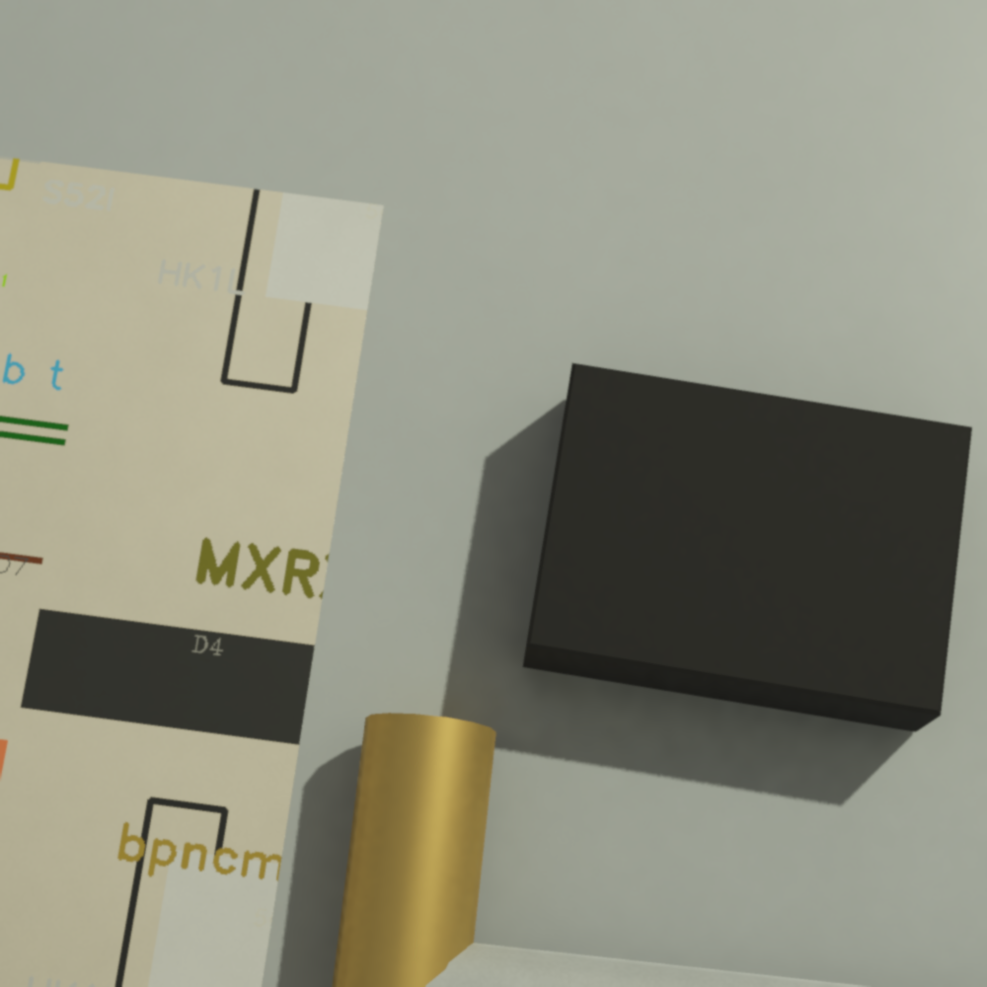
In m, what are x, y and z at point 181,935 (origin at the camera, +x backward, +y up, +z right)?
(-0.422, -0.091, -0.064)

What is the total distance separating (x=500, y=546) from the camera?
44.4 cm

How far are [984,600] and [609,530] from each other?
8.7 centimetres

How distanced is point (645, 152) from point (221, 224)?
9.8 cm

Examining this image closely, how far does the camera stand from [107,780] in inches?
16.92

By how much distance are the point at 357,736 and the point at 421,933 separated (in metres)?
0.05

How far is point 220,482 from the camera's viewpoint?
0.45 meters

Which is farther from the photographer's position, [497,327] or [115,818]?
[497,327]

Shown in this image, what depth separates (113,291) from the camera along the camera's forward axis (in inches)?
18.01

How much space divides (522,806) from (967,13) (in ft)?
0.69

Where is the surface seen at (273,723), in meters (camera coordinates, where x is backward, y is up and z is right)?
(-0.433, -0.049, -0.046)

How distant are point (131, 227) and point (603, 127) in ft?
0.36

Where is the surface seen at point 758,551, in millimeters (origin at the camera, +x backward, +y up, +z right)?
(-418, -12, 54)

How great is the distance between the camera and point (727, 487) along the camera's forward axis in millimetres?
422

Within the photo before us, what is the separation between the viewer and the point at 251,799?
42.9 cm

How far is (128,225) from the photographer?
18.16 inches

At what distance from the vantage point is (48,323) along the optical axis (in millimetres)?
455

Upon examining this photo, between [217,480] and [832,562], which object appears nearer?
[832,562]

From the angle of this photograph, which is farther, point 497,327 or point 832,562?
point 497,327

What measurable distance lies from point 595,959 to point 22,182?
8.44 inches

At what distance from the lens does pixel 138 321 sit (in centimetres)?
45.6
